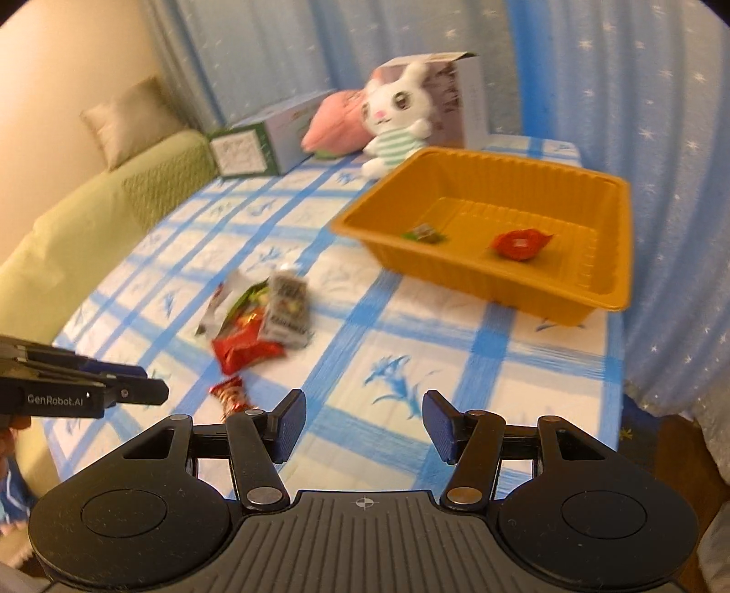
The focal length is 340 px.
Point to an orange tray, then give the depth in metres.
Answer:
(612, 283), 0.211 metres

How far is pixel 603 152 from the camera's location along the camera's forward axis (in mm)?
492

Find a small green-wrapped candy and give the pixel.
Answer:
[424,234]

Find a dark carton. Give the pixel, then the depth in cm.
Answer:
(456, 100), 44.2 cm

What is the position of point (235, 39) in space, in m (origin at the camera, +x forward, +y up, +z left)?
(0.906, 1.044, 0.483)

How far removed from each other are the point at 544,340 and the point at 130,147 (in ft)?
5.627

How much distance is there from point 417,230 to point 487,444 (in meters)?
0.326

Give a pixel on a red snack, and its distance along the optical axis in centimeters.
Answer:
(520, 242), 30.9 centimeters

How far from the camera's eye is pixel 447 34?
0.493 meters

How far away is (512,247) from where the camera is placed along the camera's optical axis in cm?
31.5

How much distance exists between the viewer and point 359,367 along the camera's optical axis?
0.292 m

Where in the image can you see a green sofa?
(91, 219)

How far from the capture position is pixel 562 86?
1.568 ft

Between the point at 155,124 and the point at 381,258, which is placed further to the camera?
the point at 155,124

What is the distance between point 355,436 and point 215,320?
7.93 inches

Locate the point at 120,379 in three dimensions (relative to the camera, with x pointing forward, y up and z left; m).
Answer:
(0.176, -0.041, 0.155)

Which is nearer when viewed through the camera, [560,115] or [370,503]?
[370,503]

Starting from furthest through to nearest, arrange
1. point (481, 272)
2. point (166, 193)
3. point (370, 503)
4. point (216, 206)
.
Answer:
point (166, 193), point (216, 206), point (481, 272), point (370, 503)

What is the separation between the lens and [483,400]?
0.243 m

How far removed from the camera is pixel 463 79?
16.91 inches

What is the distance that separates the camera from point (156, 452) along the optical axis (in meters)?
0.071

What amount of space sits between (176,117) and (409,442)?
5.920 ft
